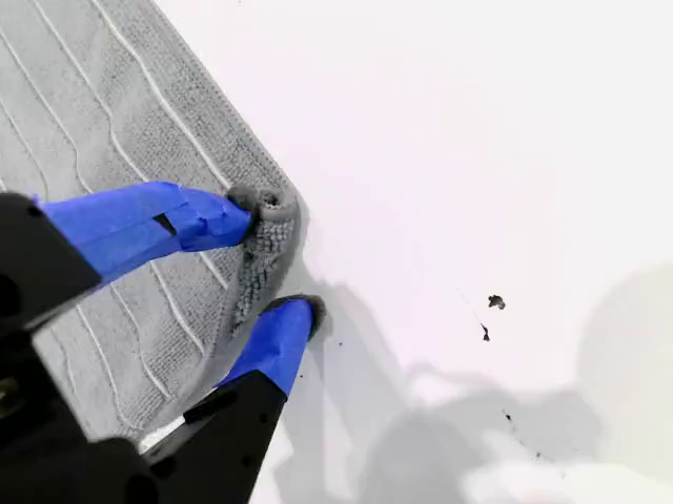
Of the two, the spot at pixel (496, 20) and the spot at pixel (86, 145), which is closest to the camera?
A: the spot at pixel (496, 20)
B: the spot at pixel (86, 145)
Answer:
A: the spot at pixel (496, 20)
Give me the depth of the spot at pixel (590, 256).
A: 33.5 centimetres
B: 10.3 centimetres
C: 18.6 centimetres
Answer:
B: 10.3 centimetres
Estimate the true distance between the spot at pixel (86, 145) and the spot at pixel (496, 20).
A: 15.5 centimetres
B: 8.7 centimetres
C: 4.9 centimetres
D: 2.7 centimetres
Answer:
A: 15.5 centimetres
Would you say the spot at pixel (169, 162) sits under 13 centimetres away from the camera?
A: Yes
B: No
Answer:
B: No
